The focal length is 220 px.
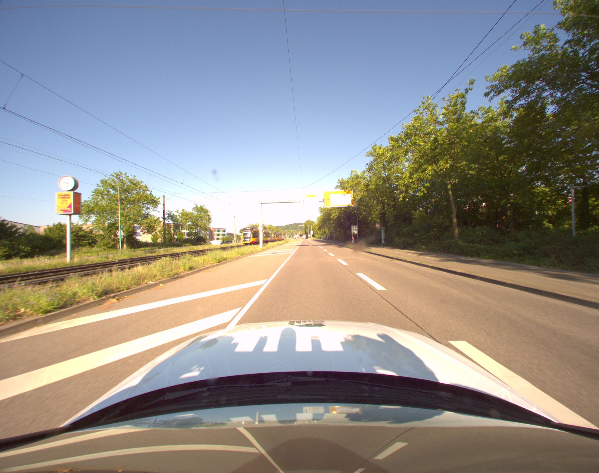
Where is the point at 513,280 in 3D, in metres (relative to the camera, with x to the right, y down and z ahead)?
(6.28, 1.33, 6.71)

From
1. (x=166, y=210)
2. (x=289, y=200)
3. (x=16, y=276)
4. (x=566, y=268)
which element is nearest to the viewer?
(x=566, y=268)

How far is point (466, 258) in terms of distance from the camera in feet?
40.0

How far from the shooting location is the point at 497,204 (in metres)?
26.1

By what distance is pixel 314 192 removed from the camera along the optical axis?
28430 millimetres

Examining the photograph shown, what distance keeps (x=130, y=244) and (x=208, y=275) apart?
4402cm

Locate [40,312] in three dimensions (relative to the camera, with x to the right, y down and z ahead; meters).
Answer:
(-4.86, 1.41, 4.13)

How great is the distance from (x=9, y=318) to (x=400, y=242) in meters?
23.0

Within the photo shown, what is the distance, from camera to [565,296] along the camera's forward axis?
518 centimetres

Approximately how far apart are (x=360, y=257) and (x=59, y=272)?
16936 millimetres

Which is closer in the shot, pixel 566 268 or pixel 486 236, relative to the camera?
pixel 566 268

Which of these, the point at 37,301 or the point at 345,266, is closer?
the point at 37,301

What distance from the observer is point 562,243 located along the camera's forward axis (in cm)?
945

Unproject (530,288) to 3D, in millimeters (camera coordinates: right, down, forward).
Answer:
(6035, 1409, 5966)

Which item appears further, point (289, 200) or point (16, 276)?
point (289, 200)

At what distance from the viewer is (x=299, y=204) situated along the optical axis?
2853 cm

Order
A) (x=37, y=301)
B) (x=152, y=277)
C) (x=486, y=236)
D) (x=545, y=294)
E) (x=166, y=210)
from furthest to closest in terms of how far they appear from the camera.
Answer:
(x=166, y=210)
(x=486, y=236)
(x=152, y=277)
(x=545, y=294)
(x=37, y=301)

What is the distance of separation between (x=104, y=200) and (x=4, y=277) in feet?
127

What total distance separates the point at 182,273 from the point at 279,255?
1065 centimetres

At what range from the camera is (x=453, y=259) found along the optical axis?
40.2 feet

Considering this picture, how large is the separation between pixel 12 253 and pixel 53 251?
19.4 feet

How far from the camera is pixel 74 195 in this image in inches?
537

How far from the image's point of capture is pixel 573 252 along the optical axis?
8.61m
